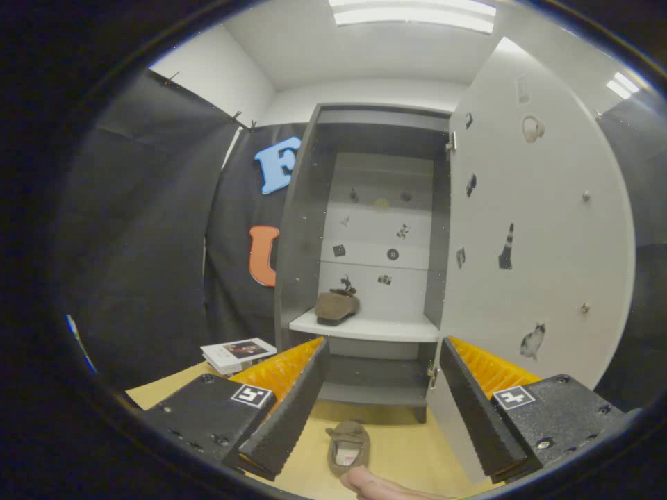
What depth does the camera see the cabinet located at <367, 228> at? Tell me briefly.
The cabinet located at <367, 228> sits 72.3 cm from the camera.
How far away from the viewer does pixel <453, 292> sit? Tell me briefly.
The image puts pixel <453, 292> at a depth of 36.0 cm.
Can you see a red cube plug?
nope
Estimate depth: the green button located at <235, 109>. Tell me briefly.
I can't spot any green button.
